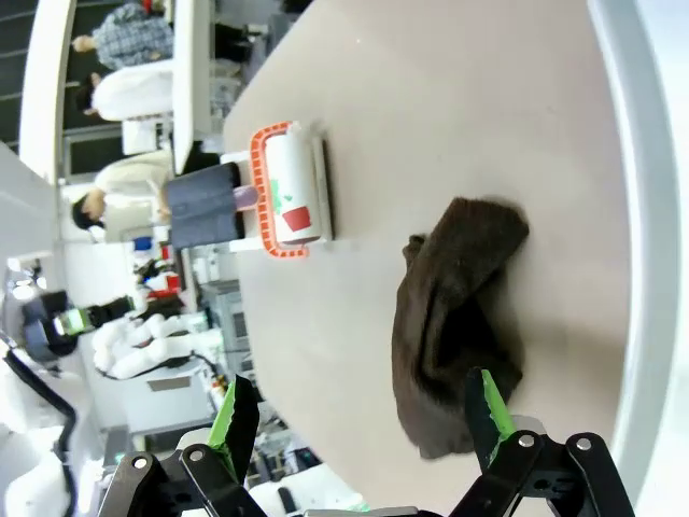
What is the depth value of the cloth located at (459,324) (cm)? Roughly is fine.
About 21 cm
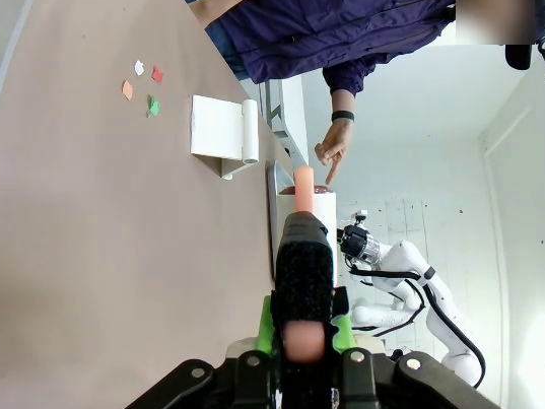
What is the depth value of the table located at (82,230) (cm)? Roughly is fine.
About 31 cm
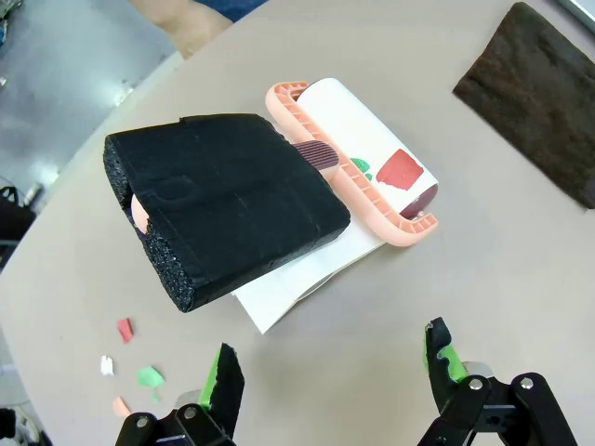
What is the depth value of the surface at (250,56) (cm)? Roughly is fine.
About 29 cm
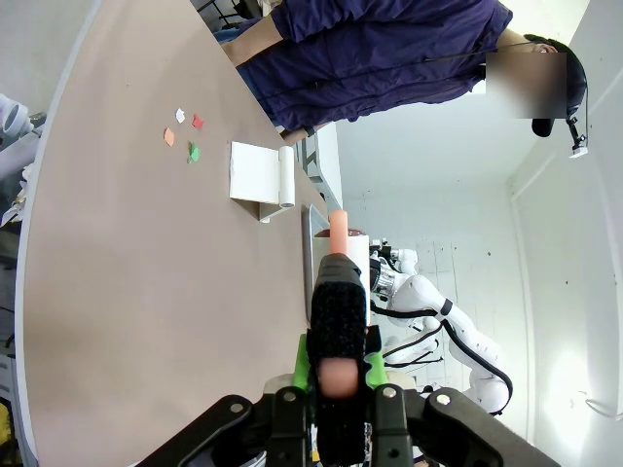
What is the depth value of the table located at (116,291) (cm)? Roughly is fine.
About 29 cm
